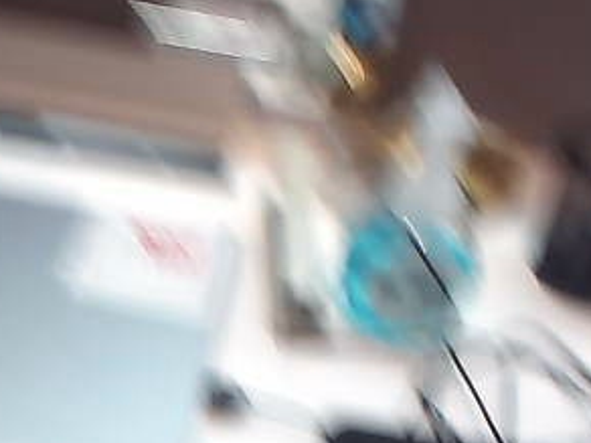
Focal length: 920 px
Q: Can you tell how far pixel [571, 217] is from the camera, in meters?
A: 0.663 meters
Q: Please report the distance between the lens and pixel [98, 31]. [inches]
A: 31.1 inches
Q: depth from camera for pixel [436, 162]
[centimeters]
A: 55.4 centimeters
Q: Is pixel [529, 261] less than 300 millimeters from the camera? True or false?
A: false
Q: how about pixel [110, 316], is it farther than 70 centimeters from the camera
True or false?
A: false
